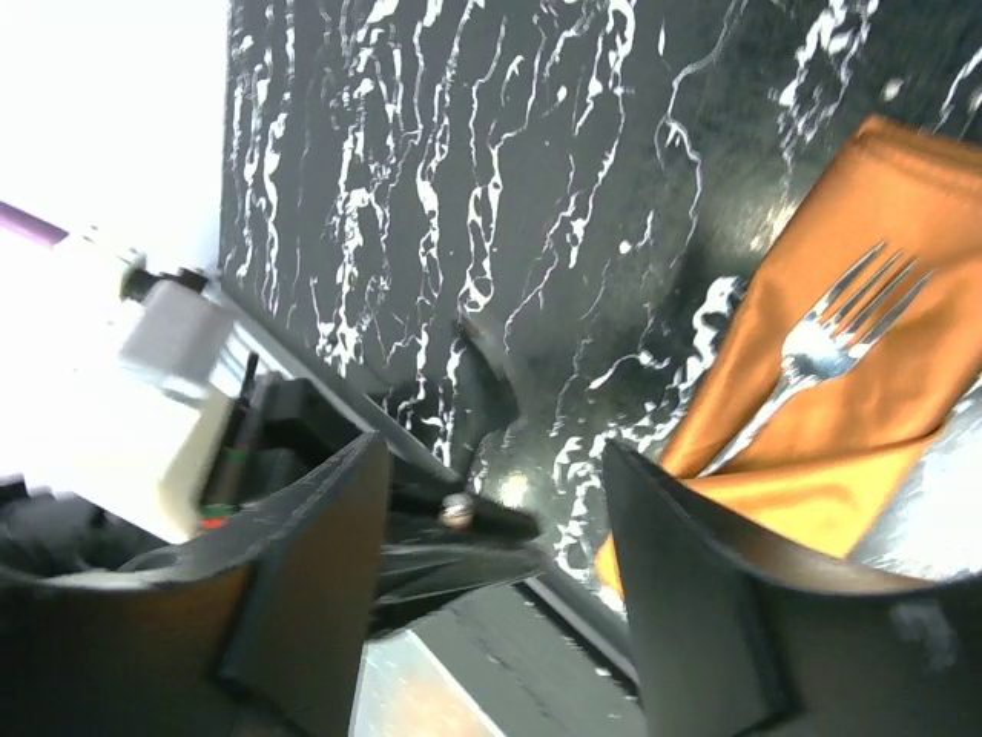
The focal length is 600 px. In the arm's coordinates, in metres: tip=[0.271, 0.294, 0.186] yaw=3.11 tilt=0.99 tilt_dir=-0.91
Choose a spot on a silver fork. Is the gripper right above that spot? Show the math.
Silver fork: pixel (820, 352)
Going straight down, the gripper lands at: (745, 375)
Error right in the image ≈ 0.028 m
Error up in the image ≈ 0.012 m
Image right, in the arm's axes = (cos(yaw), sin(yaw)) = (cos(3.11), sin(3.11)) = (-1.000, 0.032)
Image up, in the arm's axes = (-sin(yaw), cos(yaw)) = (-0.032, -1.000)
Move = error right × image right + error up × image up = 0.028 × (-1.000, 0.032) + 0.012 × (-0.032, -1.000) = (-0.028, -0.011) m
New position = tip + move = (0.271, 0.294) + (-0.028, -0.011) = (0.243, 0.283) m
Distance to move = √((-0.028)² + (-0.011)²) = 0.030 m
Lined up (within 0.02 m)? 0.030 ≥ 0.02, so no
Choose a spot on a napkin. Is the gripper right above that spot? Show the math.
Napkin: pixel (823, 469)
Going straight down, the gripper lands at: (745, 375)
Error right in the image ≈ 0.033 m
Error up in the image ≈ -0.035 m
Image right, in the arm's axes = (cos(yaw), sin(yaw)) = (cos(3.11), sin(3.11)) = (-1.000, 0.032)
Image up, in the arm's axes = (-sin(yaw), cos(yaw)) = (-0.032, -1.000)
Move = error right × image right + error up × image up = 0.033 × (-1.000, 0.032) + (-0.035) × (-0.032, -1.000) = (-0.032, 0.036) m
New position = tip + move = (0.271, 0.294) + (-0.032, 0.036) = (0.239, 0.330) m
Distance to move = √((-0.032)² + 0.036²) = 0.048 m
Lined up (within 0.02 m)? 0.048 ≥ 0.02, so no
